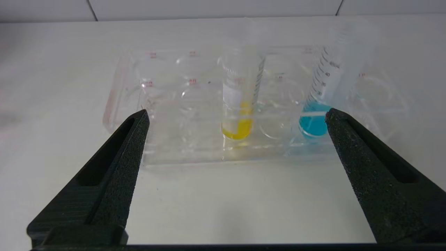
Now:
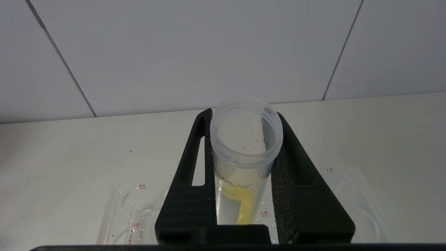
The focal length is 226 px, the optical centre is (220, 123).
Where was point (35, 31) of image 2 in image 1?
out of view
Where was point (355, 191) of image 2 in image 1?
[362, 92]
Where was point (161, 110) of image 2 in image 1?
[167, 17]
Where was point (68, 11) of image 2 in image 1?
out of view
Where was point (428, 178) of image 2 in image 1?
[434, 85]
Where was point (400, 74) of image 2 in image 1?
out of view
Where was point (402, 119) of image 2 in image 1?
[416, 36]
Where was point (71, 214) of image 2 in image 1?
[80, 101]
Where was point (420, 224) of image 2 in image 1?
[420, 120]
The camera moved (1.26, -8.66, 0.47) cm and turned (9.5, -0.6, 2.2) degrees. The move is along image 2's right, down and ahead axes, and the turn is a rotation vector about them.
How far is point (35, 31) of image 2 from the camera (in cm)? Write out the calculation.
Same point in image 1: out of view, so can't triangulate
Estimated depth ≈ 27.6 cm
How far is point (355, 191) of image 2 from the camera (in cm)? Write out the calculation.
Same point in image 1: (362, 92)
Lens distortion: small
Without the rotation = (362, 92) rotated by (-9.5, 0.6, -2.2) degrees = (363, 124)
Parallax in y = 124 − 191 = -67 px
Pixels from centre = 124 − 123 = 1 px
Depth = (focal length × move down − pixels from centre × move ahead) ÷ parallax = (226 × (-8.66) − 1 × 0.47) ÷ (-67) = (-1957.16 − 0.47) ÷ (-67) = -1957.63 ÷ (-67) = 29.2 cm
